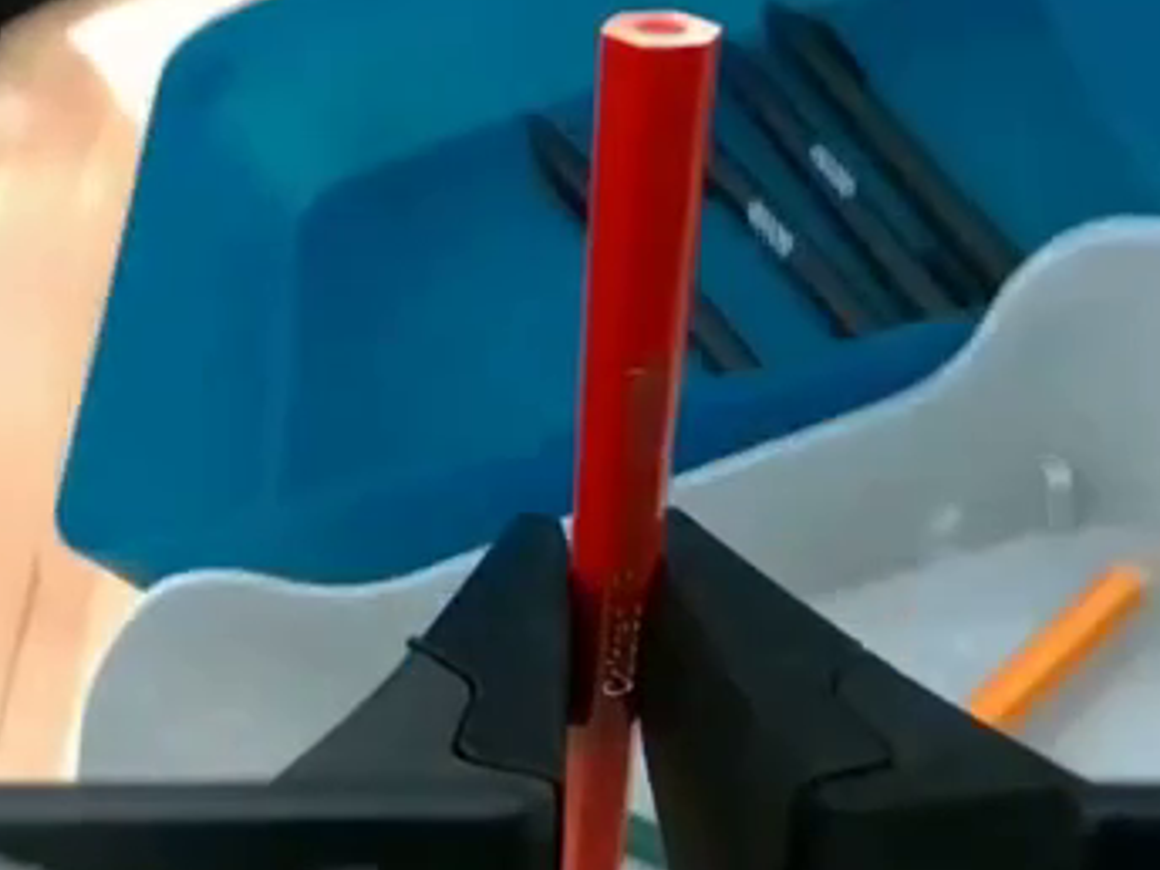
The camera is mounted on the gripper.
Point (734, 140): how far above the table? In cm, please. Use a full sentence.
Relative to the table, the height of point (734, 140) is 0.0 cm.

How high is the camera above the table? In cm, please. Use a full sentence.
The camera is 21.7 cm above the table.

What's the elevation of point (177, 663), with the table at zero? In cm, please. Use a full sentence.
Relative to the table, the height of point (177, 663) is 6.9 cm.

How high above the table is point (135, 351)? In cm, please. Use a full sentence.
Point (135, 351) is 5.9 cm above the table.

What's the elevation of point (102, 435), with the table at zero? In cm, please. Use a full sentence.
Relative to the table, the height of point (102, 435) is 6.4 cm.

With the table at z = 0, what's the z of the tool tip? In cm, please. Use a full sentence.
To bring its tips level with the table, the hand must descend 12.3 cm.

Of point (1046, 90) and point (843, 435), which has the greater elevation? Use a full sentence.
The one that's higher is point (843, 435).

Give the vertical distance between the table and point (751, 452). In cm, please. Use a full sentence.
Relative to the table, the height of point (751, 452) is 5.5 cm.

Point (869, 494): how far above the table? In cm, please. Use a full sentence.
Point (869, 494) is 3.5 cm above the table.

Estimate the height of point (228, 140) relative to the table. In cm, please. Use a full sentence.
Measured up from the table, point (228, 140) is at 3.9 cm.

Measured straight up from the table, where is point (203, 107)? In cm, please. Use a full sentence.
Measured up from the table, point (203, 107) is at 5.2 cm.

